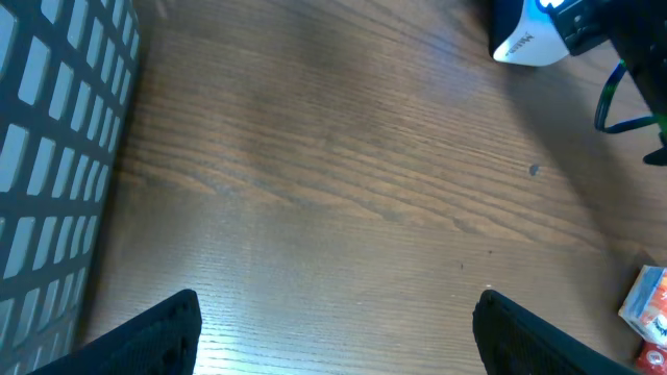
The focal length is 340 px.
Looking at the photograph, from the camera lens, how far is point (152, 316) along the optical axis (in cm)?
7.5

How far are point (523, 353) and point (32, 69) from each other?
19.3cm

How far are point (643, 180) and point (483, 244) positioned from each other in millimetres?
253

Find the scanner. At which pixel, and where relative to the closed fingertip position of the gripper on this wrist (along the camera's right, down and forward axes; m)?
(521,42), offset (0.198, -0.189, 0.262)

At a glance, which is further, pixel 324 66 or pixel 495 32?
pixel 495 32

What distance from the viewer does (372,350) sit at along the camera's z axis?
12.80 inches

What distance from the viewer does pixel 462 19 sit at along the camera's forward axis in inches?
15.23

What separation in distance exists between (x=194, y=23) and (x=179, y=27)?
0.045 ft

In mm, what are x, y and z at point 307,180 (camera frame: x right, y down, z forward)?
(-27, -7, 326)

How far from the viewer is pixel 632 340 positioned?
39.9 centimetres

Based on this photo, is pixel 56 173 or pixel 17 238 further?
pixel 56 173

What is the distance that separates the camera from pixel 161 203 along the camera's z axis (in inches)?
11.56

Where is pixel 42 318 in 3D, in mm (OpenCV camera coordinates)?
(-158, 70, 180)

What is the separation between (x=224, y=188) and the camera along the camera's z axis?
0.307m

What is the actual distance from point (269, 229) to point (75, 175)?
0.158 meters

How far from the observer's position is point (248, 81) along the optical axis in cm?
32.2

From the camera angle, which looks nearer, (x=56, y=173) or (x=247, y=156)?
(x=56, y=173)

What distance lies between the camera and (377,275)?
0.333 metres
